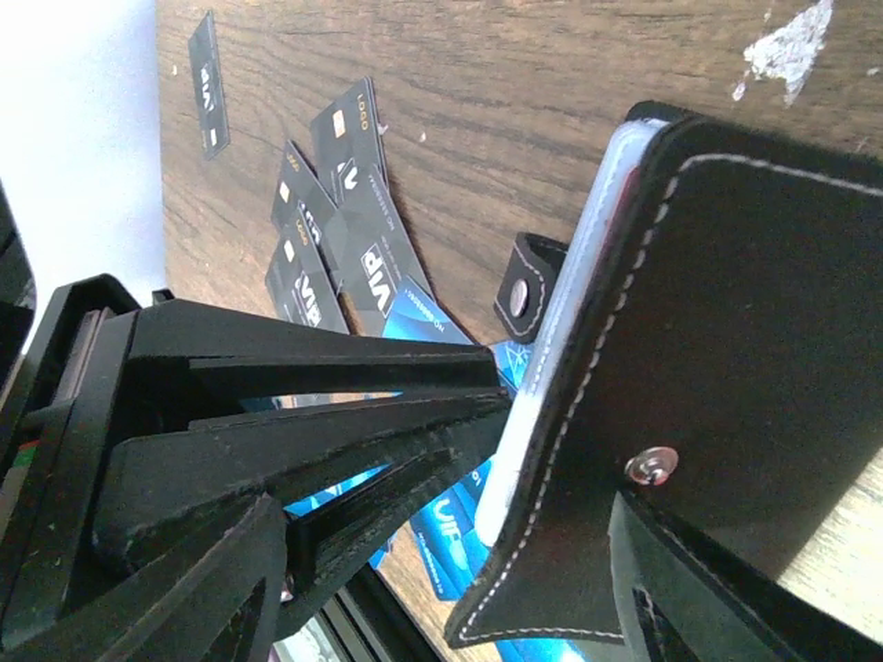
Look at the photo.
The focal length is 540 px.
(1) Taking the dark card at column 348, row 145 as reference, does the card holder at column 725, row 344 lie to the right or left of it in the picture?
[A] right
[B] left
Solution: A
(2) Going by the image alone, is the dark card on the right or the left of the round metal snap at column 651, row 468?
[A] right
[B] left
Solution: B
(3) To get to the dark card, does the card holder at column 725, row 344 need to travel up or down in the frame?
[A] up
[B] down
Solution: A
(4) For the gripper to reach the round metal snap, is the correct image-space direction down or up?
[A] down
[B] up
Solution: B
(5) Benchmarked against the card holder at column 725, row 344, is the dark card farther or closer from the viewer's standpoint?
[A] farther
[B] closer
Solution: A
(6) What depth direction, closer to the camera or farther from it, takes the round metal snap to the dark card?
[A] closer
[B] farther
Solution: B
